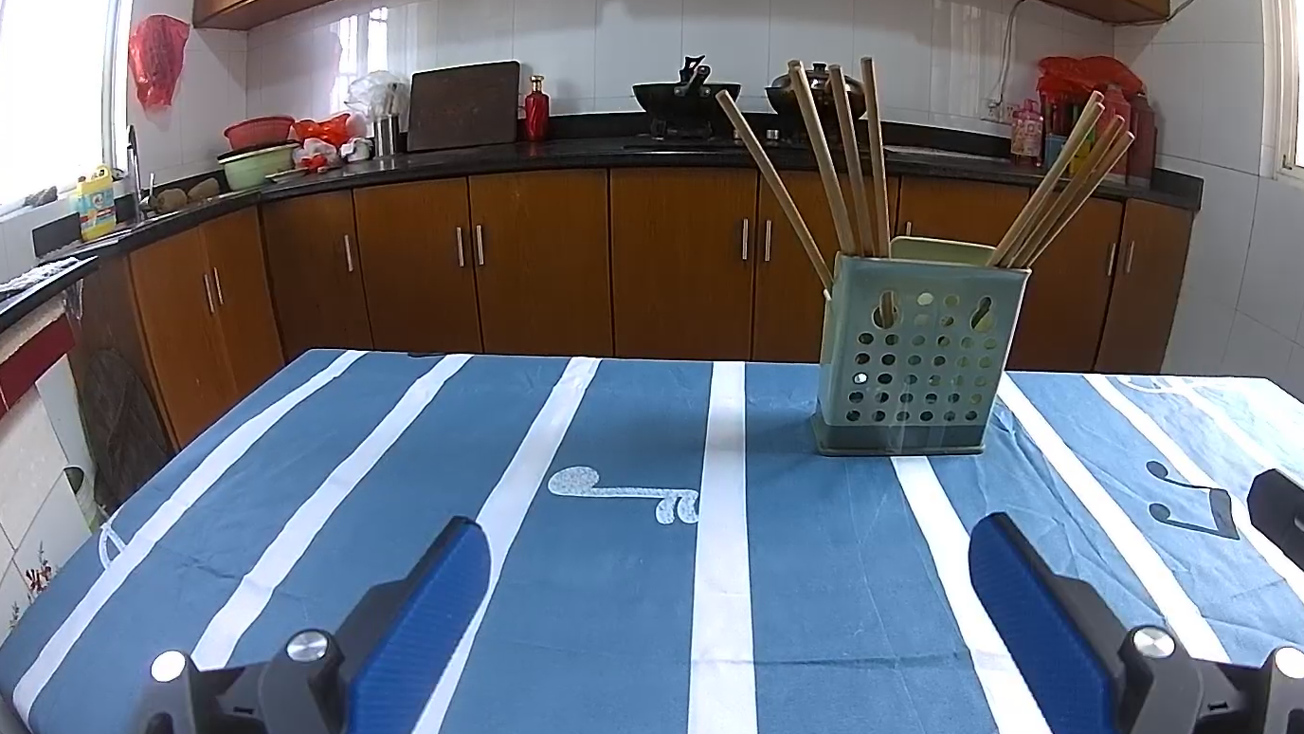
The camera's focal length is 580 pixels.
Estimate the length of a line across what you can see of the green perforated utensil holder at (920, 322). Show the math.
True size ≈ 15.2 cm
Edge pixels: (907, 453), (933, 239)
Size in pixels = √((933 − 907)² + (453 − 239)²) = 216 px
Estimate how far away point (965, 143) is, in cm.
191.4
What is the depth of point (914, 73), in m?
1.812
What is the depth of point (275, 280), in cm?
138.0
